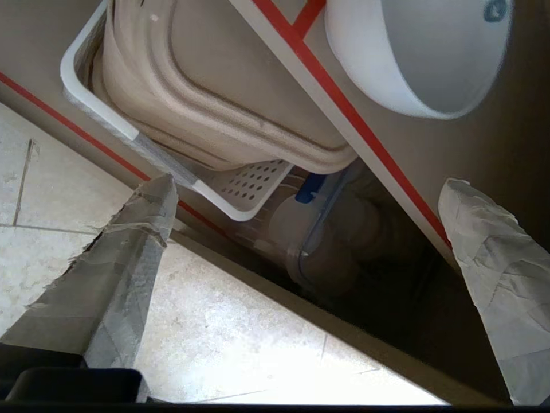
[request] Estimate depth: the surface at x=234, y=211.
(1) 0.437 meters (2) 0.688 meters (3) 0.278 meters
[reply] 1
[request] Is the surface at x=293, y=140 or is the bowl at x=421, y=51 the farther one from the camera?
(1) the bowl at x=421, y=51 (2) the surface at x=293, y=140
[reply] 2
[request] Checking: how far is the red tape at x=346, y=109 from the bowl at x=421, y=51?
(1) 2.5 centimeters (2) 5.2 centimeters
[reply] 2
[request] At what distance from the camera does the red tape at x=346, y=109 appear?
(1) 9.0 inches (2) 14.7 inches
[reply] 1
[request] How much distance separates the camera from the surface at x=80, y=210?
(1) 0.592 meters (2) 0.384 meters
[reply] 1
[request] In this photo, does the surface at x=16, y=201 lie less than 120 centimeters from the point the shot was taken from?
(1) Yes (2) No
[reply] 1
